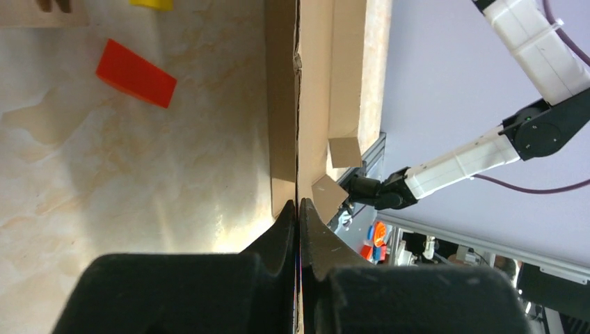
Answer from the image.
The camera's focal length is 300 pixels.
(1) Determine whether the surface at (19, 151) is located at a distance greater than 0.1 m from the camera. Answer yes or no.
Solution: yes
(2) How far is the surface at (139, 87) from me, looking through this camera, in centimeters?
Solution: Roughly 20.3 cm.
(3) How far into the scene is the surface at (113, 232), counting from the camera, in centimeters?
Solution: 22.2 cm from the camera.
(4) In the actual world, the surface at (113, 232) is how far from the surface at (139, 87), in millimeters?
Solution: Close to 109 mm.
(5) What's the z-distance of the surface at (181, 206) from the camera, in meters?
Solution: The surface at (181, 206) sits about 0.276 m away.
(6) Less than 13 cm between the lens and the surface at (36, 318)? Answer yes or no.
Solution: no
